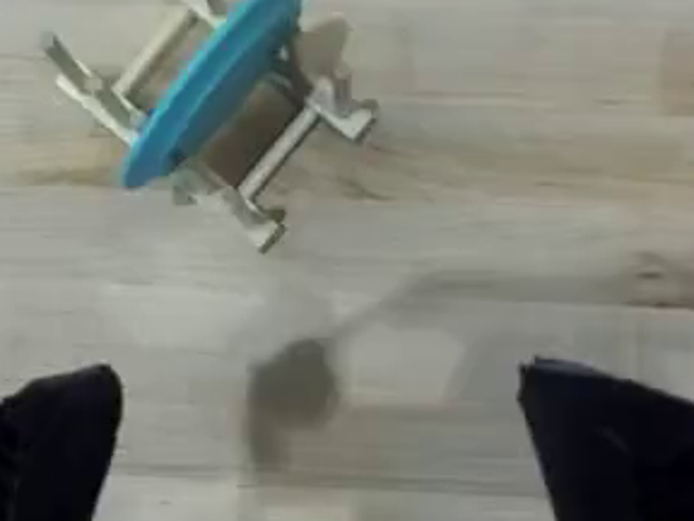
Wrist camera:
**Question:** Distance from camera: which is greater, the teal plate near (220, 71) or the spot at (116, 63)?
**Answer:** That's the spot at (116, 63).

**Question:** What is the depth value of the spot at (126, 302)? Roughly is fine.
**Answer:** Roughly 42 centimeters.

**Question:** Q: distance between the teal plate near (220, 71) and the spot at (116, 63)? Roughly is fine.
**Answer:** About 14 centimeters.

**Question:** What's the distance to the spot at (208, 423) from the camera position? Roughly is fine.
**Answer:** Close to 41 centimeters.

**Question:** Where along the depth axis is the spot at (307, 256), counting from the camera? Roughly is fine.
**Answer:** Close to 42 centimeters.

**Question:** What's the distance from my viewpoint to the spot at (220, 464)? Roughly is fine.
**Answer:** Its depth is about 41 centimeters.

**Question:** Give the depth of the spot at (632, 196) relative to the camera. Roughly is fine.
**Answer:** The spot at (632, 196) sits about 42 centimeters away.

